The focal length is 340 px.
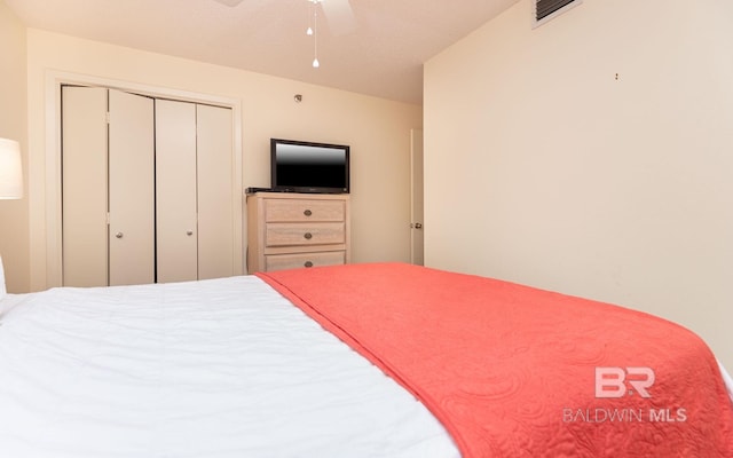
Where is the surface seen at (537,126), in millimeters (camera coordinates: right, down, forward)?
(1085, -650, 2137)

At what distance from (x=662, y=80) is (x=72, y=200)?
385cm

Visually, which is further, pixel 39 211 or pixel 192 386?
pixel 39 211

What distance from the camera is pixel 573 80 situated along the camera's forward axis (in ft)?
6.35

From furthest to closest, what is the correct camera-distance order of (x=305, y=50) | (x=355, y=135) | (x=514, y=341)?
(x=355, y=135), (x=305, y=50), (x=514, y=341)

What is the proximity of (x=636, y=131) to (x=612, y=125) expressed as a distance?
4.7 inches

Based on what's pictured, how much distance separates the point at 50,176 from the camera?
2523 mm

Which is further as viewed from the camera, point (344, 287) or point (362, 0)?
point (362, 0)

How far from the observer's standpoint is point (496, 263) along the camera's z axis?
2443mm

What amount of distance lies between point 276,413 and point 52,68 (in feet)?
11.0

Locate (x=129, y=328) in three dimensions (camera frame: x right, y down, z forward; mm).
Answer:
(-646, 271, 921)

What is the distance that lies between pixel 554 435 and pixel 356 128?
3608 millimetres

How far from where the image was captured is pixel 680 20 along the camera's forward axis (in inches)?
59.4

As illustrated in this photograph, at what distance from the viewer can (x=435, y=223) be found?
3006 millimetres

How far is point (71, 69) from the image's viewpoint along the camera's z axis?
2.58 meters

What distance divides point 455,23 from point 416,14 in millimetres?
326

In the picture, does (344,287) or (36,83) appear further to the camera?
(36,83)

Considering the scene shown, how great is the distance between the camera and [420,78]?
11.2 feet

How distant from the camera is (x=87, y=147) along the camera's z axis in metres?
2.67

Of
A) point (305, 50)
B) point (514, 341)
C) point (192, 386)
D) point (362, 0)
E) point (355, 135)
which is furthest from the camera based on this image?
point (355, 135)

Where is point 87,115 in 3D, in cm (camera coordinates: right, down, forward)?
(-220, -90, 266)

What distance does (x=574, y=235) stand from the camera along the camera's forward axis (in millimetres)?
1954

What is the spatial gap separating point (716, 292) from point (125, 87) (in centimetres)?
395
